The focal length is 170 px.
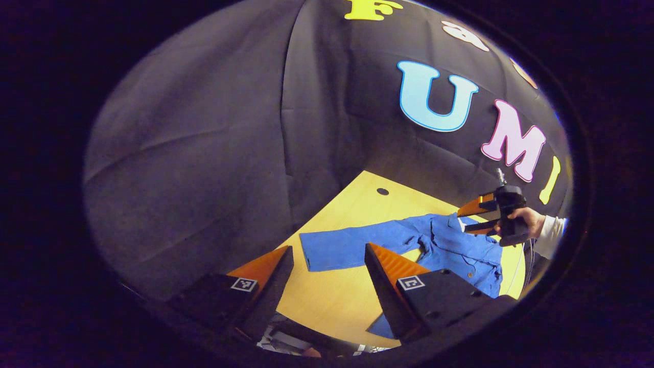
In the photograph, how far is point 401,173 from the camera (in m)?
0.667

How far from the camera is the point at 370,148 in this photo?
2.226 ft

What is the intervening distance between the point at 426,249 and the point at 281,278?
439mm

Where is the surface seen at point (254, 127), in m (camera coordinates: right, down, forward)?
(-0.263, -0.250, 0.515)

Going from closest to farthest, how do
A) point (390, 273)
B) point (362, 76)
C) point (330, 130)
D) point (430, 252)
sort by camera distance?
1. point (390, 273)
2. point (430, 252)
3. point (362, 76)
4. point (330, 130)

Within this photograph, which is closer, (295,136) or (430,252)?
(430,252)

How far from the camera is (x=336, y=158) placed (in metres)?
0.800

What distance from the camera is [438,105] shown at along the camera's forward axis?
415 mm

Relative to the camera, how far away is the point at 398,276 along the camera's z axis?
8.2 cm

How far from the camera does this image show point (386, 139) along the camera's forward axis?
0.614m

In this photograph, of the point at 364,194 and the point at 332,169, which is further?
the point at 332,169

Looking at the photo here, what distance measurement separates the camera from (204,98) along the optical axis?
335 millimetres

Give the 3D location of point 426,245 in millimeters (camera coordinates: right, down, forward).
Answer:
(287, 187, 378)

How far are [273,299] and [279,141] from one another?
62.6 centimetres

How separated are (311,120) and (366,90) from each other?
27.6 centimetres

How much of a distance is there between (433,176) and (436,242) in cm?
33.8

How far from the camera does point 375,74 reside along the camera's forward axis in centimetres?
46.3

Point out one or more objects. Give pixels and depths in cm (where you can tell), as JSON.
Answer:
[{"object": "blue shirt", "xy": [449, 250], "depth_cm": 36.4}, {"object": "yellow wooden table", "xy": [336, 301]}]
